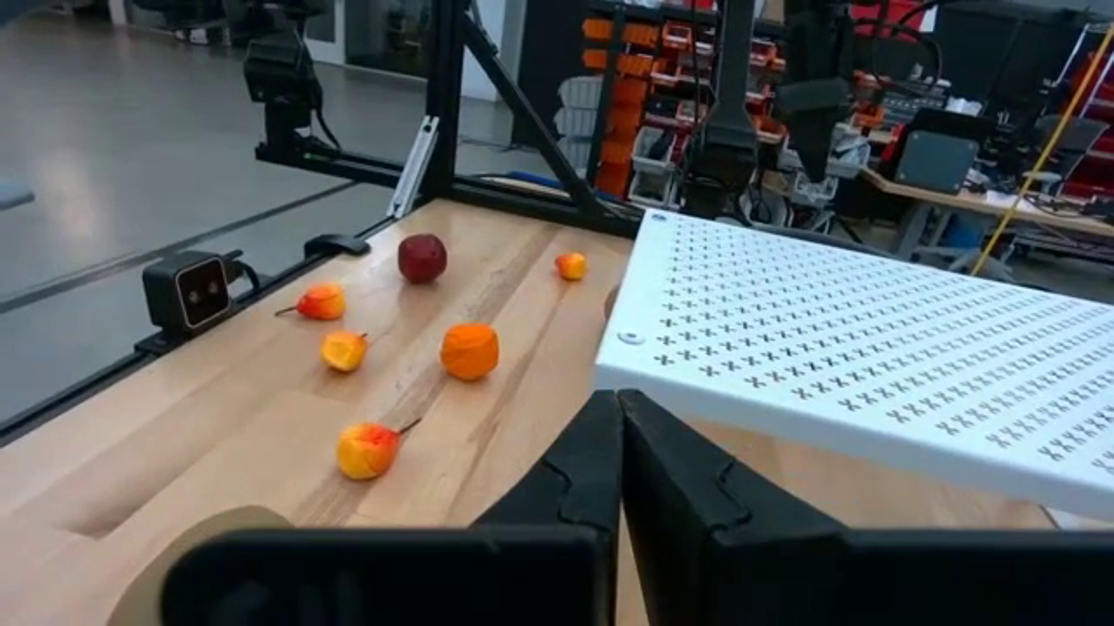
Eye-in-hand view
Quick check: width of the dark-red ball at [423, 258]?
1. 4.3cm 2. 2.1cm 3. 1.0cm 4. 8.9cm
1.
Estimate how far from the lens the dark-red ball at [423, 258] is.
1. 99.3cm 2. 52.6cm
2.
